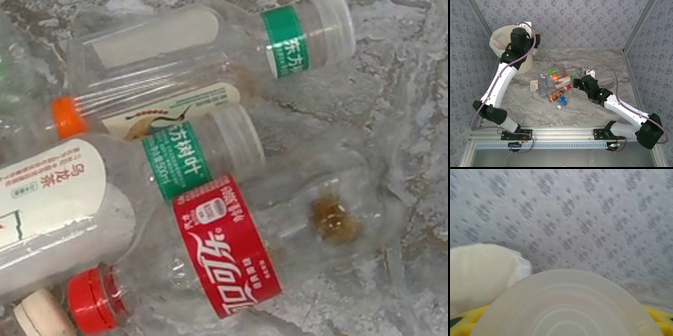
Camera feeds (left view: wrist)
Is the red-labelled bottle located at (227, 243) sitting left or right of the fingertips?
right

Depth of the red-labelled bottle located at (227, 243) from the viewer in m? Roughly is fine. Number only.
0.23

